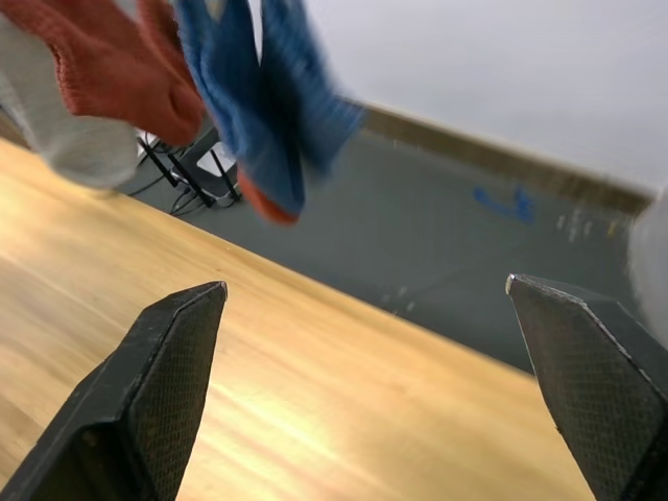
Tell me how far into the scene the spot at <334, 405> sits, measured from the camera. ~0.259m
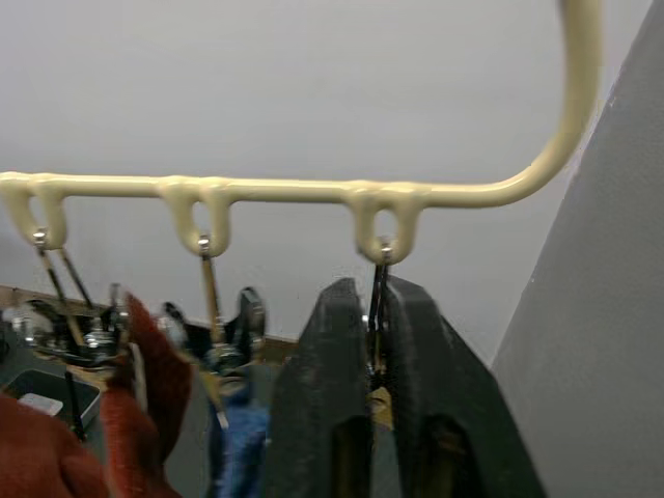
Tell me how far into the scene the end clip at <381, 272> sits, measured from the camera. ~0.099m
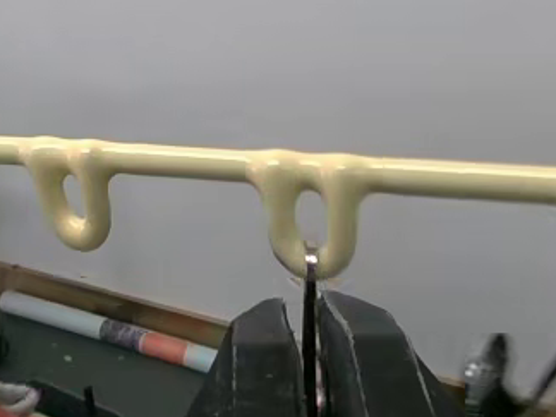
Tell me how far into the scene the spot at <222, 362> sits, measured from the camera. ~0.080m
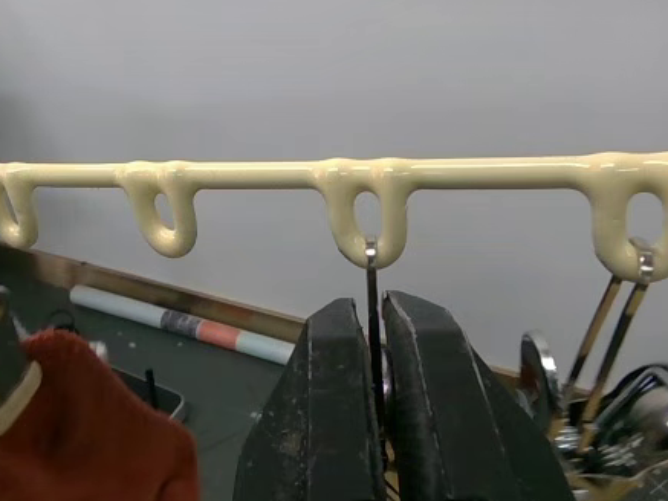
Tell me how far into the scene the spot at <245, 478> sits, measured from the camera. ~0.064m
